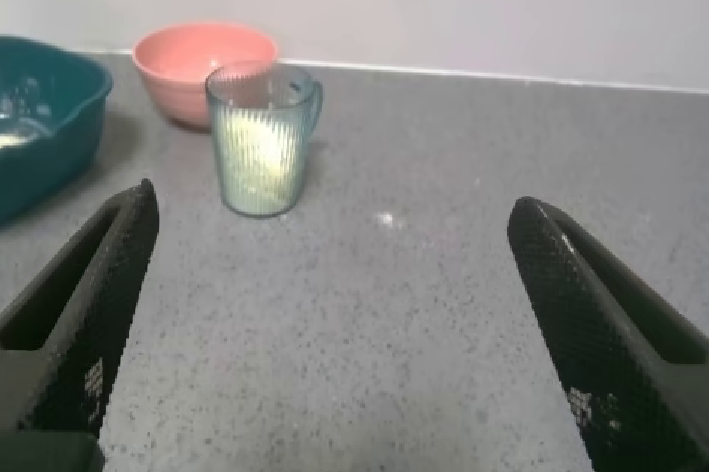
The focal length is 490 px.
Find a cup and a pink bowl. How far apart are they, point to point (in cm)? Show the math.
Cup: at (264, 96), depth ≈ 42.3 cm
Pink bowl: at (181, 53), depth ≈ 53.9 cm
Offset in the image plane ≈ 12.7 cm
Depth offset = 53.9 − 42.3 = 11.6 cm
Straight-line distance = √(offset in the image plane² + depth offset²) = √(12.7² + 11.6²) = 17.2 cm
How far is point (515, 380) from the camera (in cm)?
31.6
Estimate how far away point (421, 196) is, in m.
0.455
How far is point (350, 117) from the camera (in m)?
0.557
